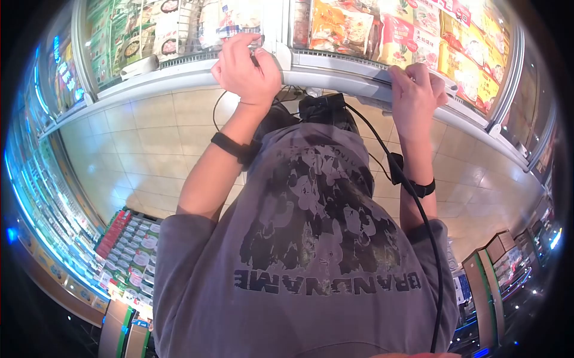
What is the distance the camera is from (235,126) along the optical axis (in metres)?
0.296

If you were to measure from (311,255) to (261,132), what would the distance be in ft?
1.362

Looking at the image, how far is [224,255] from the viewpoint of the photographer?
0.662 ft

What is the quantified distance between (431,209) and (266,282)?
1.038 ft

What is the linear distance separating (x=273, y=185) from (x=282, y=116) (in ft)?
1.200

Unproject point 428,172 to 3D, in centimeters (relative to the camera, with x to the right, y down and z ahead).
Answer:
(25.3, -1.6, 25.3)

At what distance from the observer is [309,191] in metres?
0.280

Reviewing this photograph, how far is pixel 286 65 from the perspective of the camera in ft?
0.870

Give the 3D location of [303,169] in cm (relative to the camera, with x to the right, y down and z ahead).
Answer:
(3.0, -2.0, 30.9)

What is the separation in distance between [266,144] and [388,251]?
0.389 metres

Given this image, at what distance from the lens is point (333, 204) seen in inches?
11.06

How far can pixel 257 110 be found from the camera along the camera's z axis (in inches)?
11.79

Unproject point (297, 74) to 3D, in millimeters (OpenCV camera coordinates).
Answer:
(20, -182, 274)

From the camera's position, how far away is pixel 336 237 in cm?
22.6

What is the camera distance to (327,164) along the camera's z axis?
1.197 feet

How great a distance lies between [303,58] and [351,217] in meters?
0.275

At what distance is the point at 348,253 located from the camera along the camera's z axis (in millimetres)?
206

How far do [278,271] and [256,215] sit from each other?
0.088 metres
